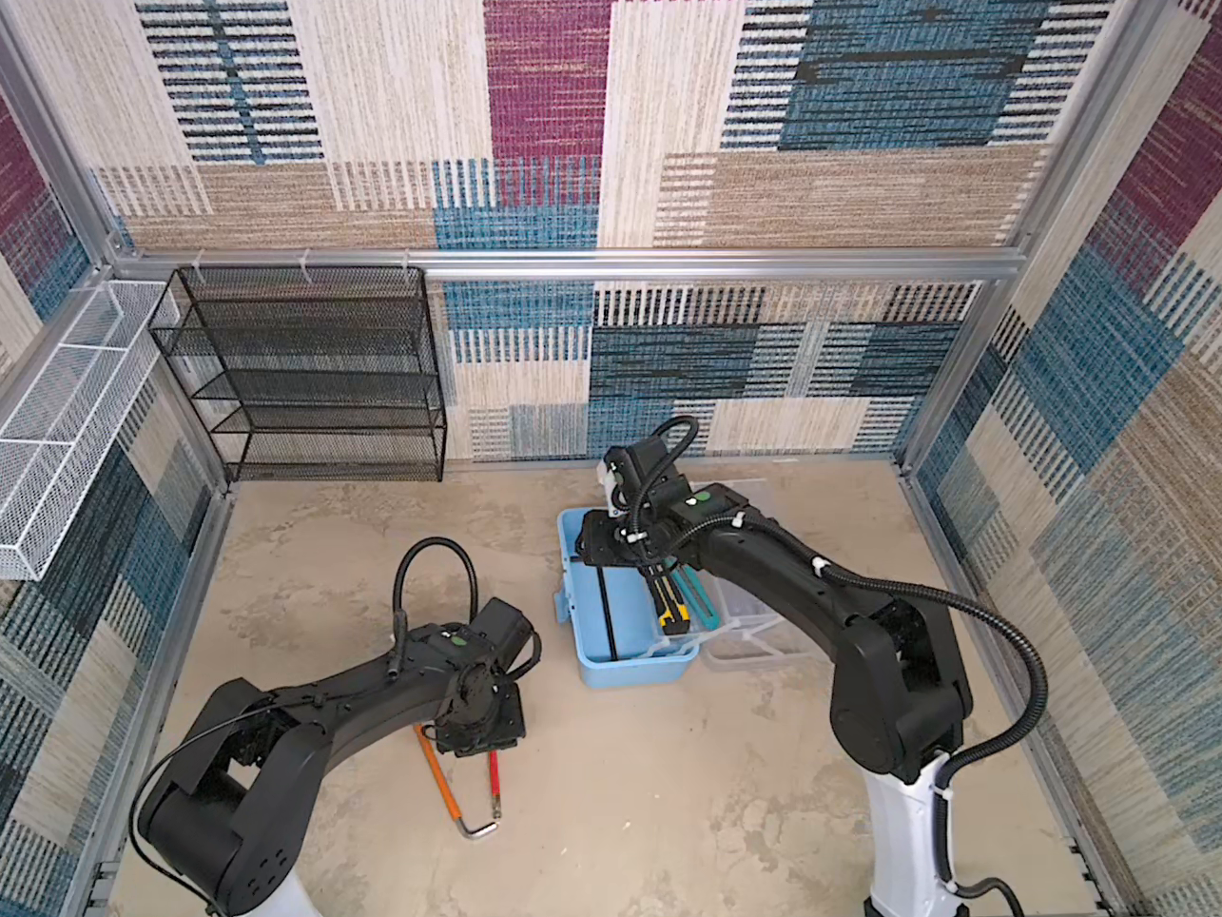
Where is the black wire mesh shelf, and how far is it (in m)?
(286, 373), 1.125 m
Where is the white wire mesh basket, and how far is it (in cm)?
(108, 353), 89.9 cm
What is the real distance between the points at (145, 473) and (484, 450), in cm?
52.1
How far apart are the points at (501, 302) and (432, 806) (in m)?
0.686
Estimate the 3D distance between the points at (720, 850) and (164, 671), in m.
0.800
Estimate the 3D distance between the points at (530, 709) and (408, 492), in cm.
44.2
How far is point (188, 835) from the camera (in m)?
0.467
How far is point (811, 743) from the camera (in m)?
0.923
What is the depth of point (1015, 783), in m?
0.891
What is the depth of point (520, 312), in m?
1.055
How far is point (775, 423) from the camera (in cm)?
122.5
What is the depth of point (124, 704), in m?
0.982
